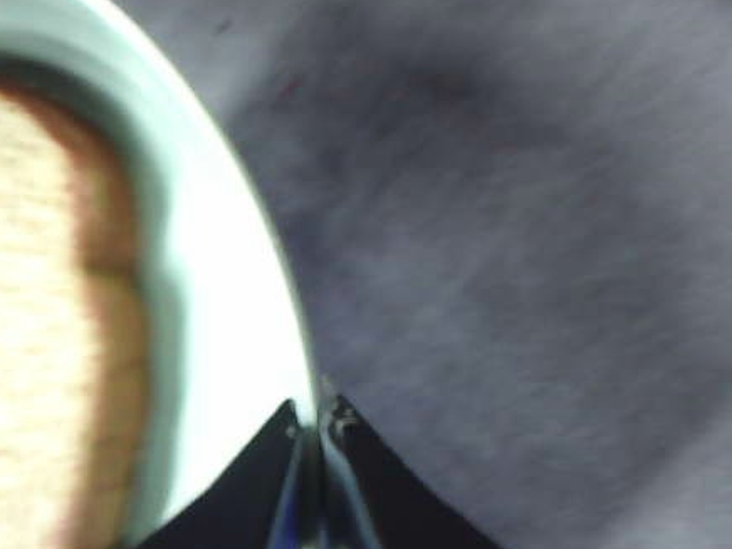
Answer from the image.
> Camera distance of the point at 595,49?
Around 24.6 cm.
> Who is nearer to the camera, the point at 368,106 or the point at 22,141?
The point at 22,141.
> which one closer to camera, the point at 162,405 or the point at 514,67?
The point at 162,405.
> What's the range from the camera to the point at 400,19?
Around 27.6 cm.
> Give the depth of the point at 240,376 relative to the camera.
Around 15.4 cm.
